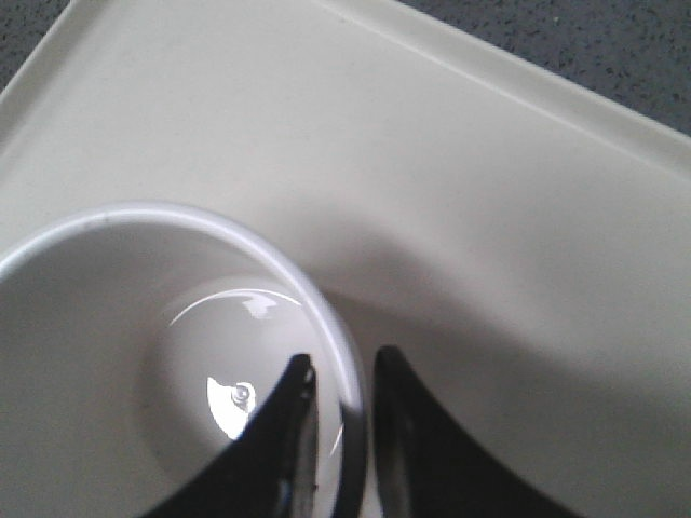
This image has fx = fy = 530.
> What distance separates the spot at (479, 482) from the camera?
The depth is 67 millimeters.
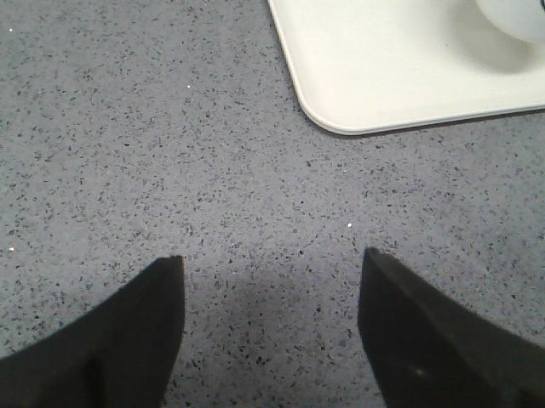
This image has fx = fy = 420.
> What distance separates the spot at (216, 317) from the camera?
The depth is 221 millimeters.
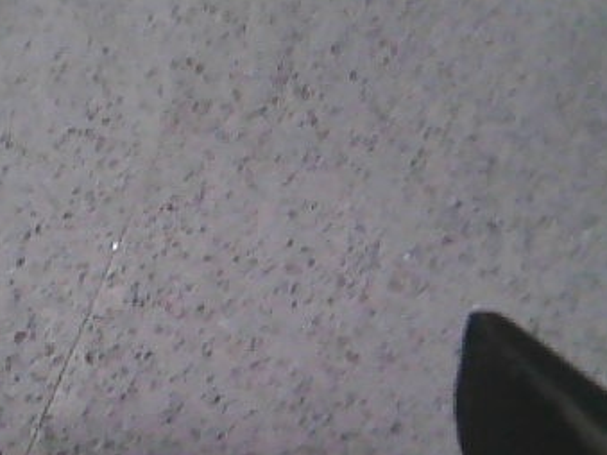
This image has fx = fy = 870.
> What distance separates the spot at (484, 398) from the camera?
The depth is 112 millimeters.
